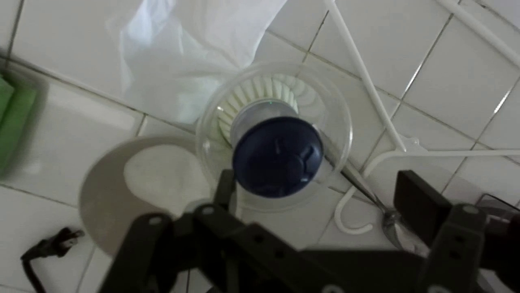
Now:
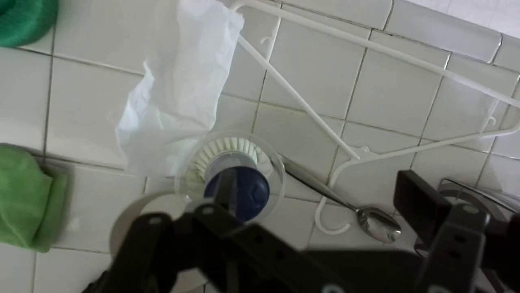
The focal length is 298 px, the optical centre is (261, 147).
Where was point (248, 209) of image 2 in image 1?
[292, 181]
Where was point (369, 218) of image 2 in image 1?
[396, 222]
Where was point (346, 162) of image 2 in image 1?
[390, 151]
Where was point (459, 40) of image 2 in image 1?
out of view
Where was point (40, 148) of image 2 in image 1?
[3, 45]
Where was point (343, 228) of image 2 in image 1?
[363, 228]
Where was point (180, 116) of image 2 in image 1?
[208, 45]
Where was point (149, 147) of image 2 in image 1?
[160, 75]
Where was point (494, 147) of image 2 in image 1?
out of view
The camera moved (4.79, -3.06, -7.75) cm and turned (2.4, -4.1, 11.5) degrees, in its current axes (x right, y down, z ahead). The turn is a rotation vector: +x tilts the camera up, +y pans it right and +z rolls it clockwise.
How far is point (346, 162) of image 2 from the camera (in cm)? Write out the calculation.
In image 1: (390, 151)
Lens distortion: small
Corrected for the turn = (390, 151) rotated by (-2.4, 4.1, -11.5) degrees = (415, 135)
Parallax in x = 415 - 346 = 69 px
Pixels from centre = 415 - 261 = 154 px
Depth = (focal length × move right - pixels from centre × move ahead) / parallax = (298 × 4.79 - 154 × (-7.75)) / 69 = (1427.42 - (-1193.5)) / 69 = 2620.92 / 69 = 38.0 cm
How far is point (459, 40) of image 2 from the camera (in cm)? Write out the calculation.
In image 1: out of view, so can't triangulate
Depth by eye ≈ 36.5 cm
